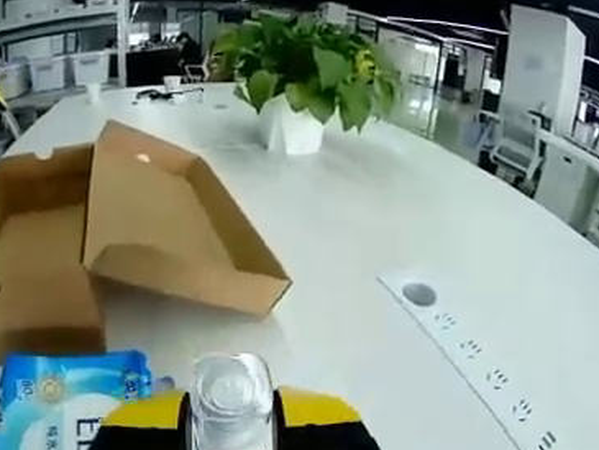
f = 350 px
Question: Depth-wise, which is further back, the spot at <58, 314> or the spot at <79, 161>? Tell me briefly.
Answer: The spot at <79, 161>, by depth.

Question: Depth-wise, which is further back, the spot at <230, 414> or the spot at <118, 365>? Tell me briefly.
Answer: The spot at <118, 365>, by depth.

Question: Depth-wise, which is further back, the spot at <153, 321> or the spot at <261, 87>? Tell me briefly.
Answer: The spot at <261, 87>, by depth.

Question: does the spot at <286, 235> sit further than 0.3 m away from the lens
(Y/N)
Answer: Y.

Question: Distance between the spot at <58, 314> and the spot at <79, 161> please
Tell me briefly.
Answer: 0.287 m or so.

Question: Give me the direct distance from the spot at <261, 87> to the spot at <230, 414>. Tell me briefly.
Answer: It comes to 0.537 m.

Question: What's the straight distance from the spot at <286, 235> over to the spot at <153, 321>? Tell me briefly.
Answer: ~0.200 m

